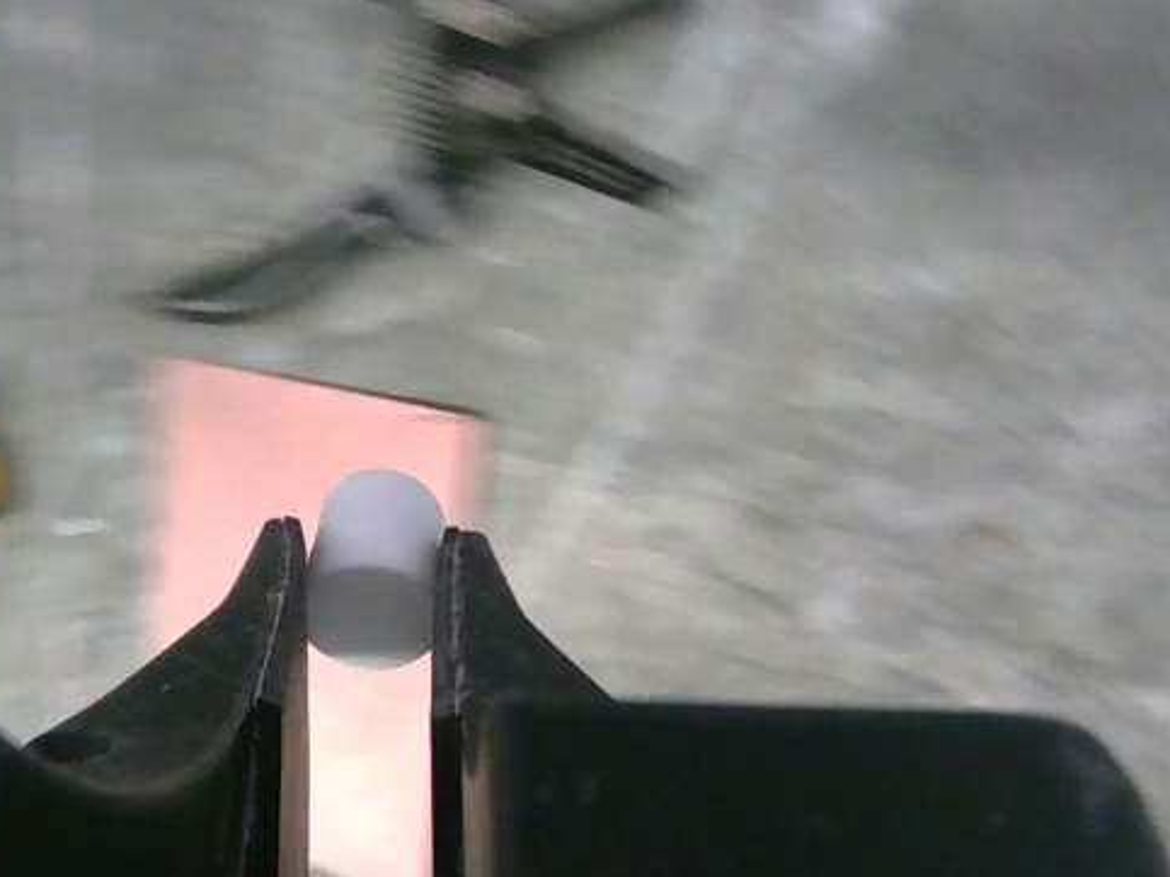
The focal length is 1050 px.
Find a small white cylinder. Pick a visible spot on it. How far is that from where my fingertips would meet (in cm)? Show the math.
Where the fingertips would meet: pixel (394, 549), depth ≈ 14.9 cm
Small white cylinder: pixel (383, 517), depth ≈ 14.4 cm
Ahead = object depth - fingertip depth = 14.4 - 14.9 = -0.5 cm
Right of the fingertips ≈ -0.1 cm
Down from the fingertips ≈ -0.5 cm
Total distance = sqrt(ahead^2 + right^2 + down^2) = sqrt((-0.5)^2 + (-0.1)^2 + (-0.5)^2) = 0.7 cm
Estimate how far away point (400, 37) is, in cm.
27.3
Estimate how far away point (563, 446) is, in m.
0.28
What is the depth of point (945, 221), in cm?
23.0
